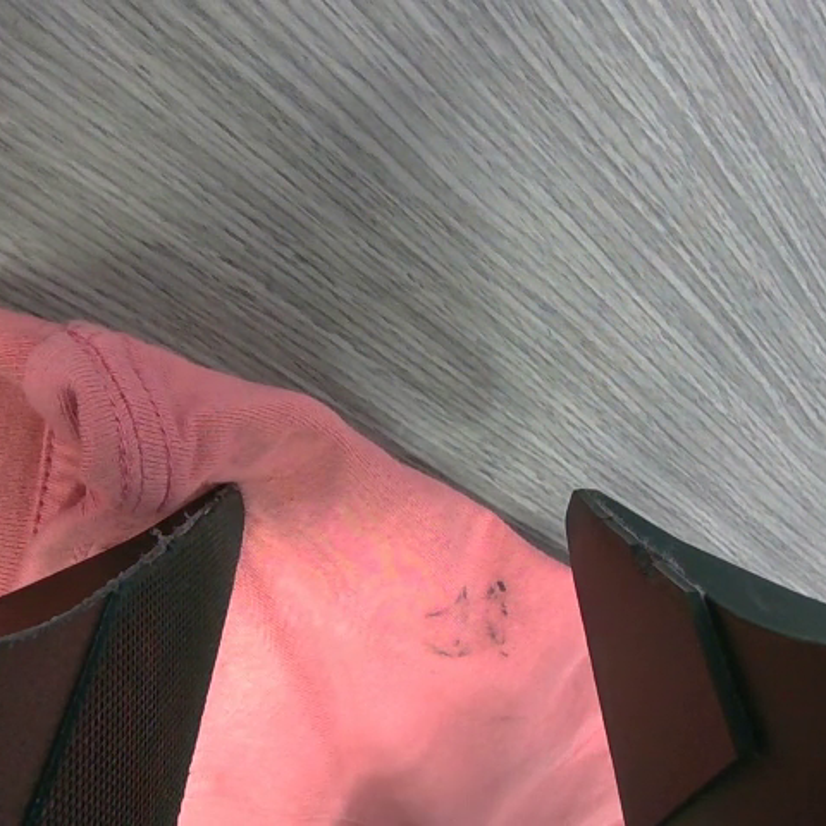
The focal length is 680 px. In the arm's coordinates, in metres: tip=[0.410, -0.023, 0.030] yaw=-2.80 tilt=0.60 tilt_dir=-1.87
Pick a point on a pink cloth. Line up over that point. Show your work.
Pink cloth: at (405, 680)
Going straight down, the gripper lands at: (386, 472)
Offset right in the image ≈ 0.005 m
Offset up in the image ≈ -0.069 m
Image right, in the arm's axes = (cos(yaw), sin(yaw)) = (cos(-2.80), sin(-2.80)) = (-0.942, -0.335)
Image up, in the arm's axes = (-sin(yaw), cos(yaw)) = (0.335, -0.942)
Move = offset right × image right + offset up × image up = 0.005 × (-0.942, -0.335) + (-0.069) × (0.335, -0.942) = (-0.028, 0.063) m
Goal = tip + move = (0.410, -0.023) + (-0.028, 0.063) = (0.382, 0.040) m
Distance to move = √((-0.028)² + 0.063²) = 0.069 m
Lined up already (within 0.02 m)? 0.069 ≥ 0.02, so no
